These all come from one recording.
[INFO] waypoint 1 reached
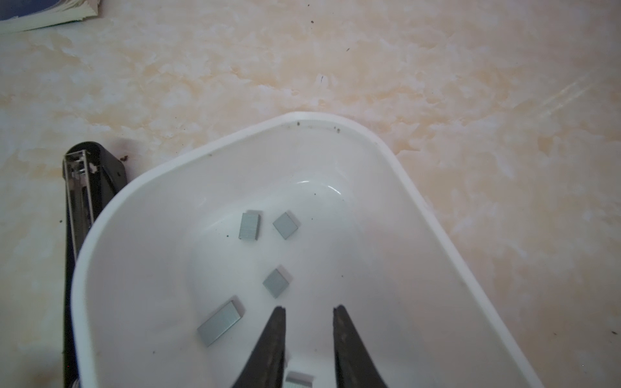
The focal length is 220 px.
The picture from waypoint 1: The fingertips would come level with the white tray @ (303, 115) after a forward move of 7.1 cm.
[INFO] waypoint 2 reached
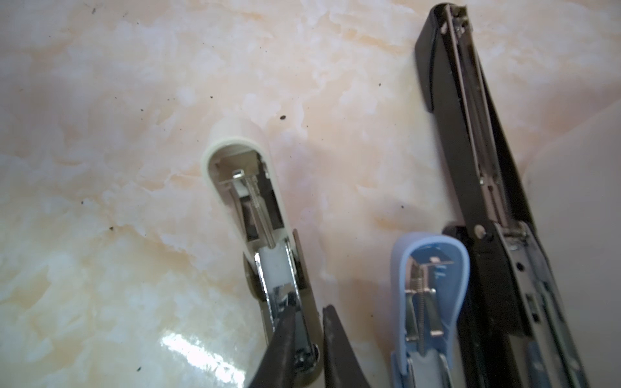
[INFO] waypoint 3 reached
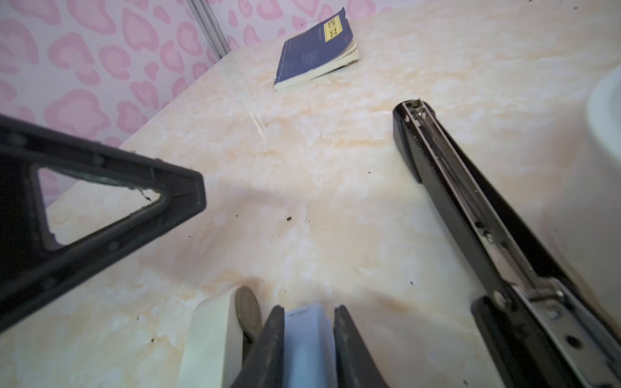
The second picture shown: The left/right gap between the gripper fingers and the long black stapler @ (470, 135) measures 8.8 cm to the right.
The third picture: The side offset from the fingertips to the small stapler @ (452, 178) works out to 8.2 cm to the right.
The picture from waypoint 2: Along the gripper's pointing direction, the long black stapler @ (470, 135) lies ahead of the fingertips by 5.4 cm.
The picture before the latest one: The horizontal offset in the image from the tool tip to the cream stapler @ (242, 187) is 2.2 cm to the left.
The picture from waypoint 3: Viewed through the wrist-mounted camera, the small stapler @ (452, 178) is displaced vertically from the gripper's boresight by 4.1 cm up.
